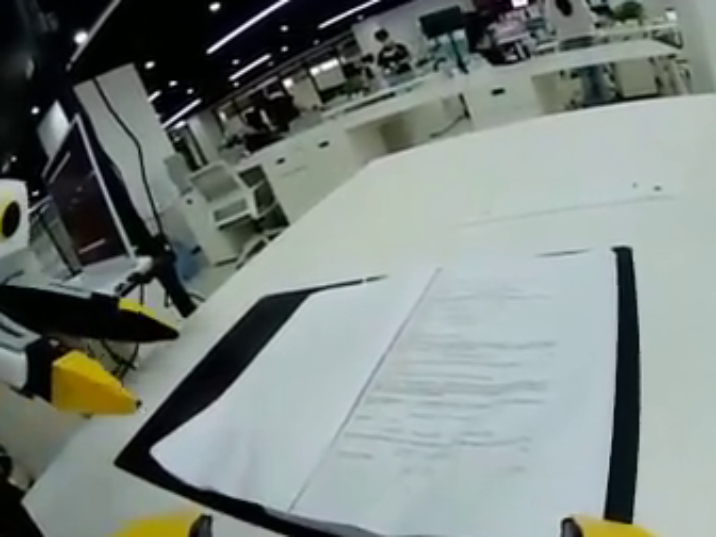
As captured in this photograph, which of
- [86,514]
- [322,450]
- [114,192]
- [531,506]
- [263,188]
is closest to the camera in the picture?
[531,506]

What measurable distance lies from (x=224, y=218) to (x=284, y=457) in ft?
11.082

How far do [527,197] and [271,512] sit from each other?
498 millimetres

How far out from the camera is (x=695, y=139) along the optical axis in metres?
0.544

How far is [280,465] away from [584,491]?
0.210m

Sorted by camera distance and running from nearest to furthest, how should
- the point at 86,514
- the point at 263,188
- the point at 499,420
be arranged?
the point at 499,420 → the point at 86,514 → the point at 263,188

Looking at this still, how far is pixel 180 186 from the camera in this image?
3691mm

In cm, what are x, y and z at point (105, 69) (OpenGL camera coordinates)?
(-287.4, 238.1, -423.4)

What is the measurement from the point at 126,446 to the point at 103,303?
0.257 metres

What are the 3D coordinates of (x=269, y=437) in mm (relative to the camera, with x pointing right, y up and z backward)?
(-72, -133, -337)

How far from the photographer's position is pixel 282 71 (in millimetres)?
5669

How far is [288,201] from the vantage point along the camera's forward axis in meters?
3.104

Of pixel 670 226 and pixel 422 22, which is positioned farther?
pixel 422 22

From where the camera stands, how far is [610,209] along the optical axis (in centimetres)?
45.3

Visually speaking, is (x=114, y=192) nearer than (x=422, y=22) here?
Yes

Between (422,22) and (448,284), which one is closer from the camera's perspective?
(448,284)

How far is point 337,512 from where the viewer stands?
0.784 ft

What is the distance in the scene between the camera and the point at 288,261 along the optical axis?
2.458ft

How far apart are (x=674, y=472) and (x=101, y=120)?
16.432 ft

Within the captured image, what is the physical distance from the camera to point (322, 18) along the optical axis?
554.4cm

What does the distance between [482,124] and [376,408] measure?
230.2 cm

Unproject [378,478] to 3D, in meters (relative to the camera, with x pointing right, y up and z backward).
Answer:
(0.012, -0.127, -0.252)

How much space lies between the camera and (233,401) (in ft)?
1.377
